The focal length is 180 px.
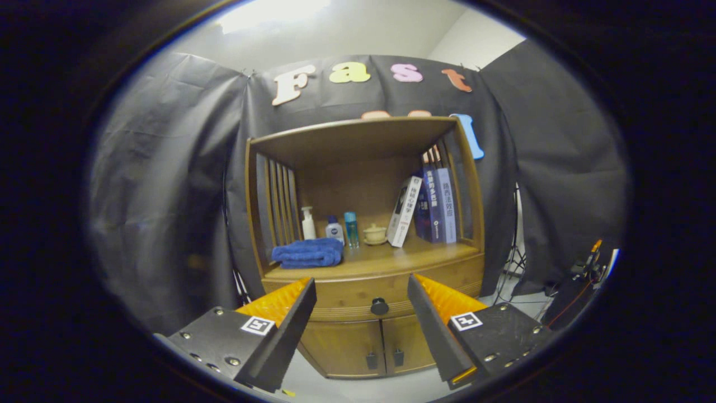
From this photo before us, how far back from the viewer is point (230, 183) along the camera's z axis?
2.290 ft

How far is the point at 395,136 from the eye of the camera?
1.629 feet

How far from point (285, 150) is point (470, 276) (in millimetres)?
650

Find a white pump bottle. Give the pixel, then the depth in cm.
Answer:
(309, 224), 65.4 cm

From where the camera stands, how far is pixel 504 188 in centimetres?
82.5

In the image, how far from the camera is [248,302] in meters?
0.693

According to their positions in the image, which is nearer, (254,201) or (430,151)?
(254,201)

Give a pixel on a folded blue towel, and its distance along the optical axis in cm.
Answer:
(309, 252), 43.1 cm

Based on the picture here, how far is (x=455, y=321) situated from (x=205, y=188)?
90.5 cm

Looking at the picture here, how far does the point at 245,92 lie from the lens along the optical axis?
0.789 m

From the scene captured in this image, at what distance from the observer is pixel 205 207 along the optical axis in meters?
0.576

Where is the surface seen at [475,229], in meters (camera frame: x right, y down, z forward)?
(0.287, 0.059, 0.399)

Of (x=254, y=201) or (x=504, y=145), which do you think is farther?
(x=504, y=145)

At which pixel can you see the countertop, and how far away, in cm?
(391, 254), 49.1 cm

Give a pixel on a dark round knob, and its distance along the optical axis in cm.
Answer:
(379, 305), 32.8 cm

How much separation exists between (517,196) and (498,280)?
690 mm

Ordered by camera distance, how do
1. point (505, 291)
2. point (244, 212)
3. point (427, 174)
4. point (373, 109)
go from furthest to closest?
1. point (505, 291)
2. point (373, 109)
3. point (244, 212)
4. point (427, 174)

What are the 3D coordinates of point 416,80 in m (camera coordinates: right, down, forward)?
(0.341, -0.921, 0.830)

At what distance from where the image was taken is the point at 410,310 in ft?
1.164

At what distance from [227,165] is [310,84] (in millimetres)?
716

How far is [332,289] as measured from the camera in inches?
14.28

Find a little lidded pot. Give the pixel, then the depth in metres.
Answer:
[375,234], 0.625 metres
